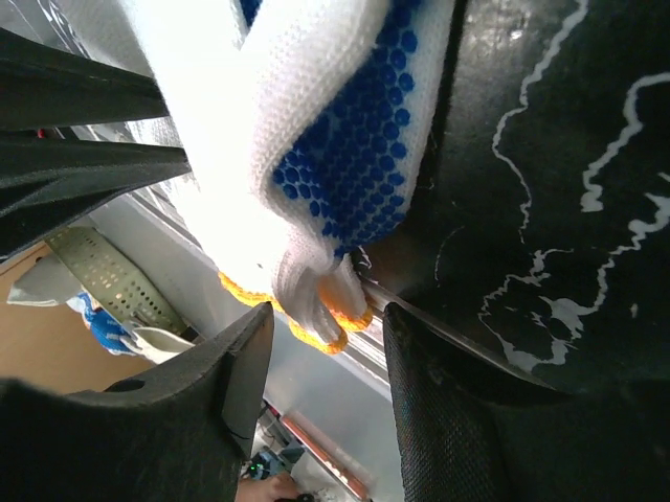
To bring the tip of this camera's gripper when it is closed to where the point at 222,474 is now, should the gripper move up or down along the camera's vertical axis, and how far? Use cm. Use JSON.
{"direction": "down", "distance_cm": 2.5}

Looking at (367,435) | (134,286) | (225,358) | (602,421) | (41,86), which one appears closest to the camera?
(602,421)

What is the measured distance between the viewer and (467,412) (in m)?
0.06

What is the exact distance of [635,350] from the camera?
8.4 cm

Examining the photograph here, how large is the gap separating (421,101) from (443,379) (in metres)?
0.05

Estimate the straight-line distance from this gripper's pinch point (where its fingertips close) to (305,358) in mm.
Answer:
162

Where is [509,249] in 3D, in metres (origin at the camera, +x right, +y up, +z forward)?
(0.038, 0.001, 0.089)

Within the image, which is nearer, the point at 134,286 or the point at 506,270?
the point at 506,270

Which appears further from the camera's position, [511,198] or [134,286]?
[134,286]

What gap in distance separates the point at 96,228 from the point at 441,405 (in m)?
0.81

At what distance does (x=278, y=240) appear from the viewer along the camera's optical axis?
4.58 inches

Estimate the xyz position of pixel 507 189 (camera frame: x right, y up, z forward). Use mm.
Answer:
(33, 13, 79)

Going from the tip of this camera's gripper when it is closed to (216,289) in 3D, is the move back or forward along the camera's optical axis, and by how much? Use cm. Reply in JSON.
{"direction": "forward", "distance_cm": 20.5}

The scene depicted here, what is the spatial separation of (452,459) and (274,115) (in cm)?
7.0

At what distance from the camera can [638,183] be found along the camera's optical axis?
62 mm

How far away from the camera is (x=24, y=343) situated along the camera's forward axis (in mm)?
876

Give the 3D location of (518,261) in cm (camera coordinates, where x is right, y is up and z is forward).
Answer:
(4.0, -0.1, 9.0)

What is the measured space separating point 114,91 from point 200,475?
0.360 feet

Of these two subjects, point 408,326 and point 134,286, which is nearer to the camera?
point 408,326

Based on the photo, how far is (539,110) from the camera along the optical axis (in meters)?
0.07

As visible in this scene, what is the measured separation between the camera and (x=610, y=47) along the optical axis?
2.08 inches

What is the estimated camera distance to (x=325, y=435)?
50.0 centimetres

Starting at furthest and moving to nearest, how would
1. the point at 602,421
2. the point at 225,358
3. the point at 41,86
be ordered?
the point at 41,86
the point at 225,358
the point at 602,421

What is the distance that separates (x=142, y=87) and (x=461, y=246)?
0.10 m

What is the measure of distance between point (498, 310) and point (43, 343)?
1.07 metres

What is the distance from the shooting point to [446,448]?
0.235ft

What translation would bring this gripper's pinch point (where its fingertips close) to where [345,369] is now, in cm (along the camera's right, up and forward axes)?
(0.8, -4.7, 9.1)
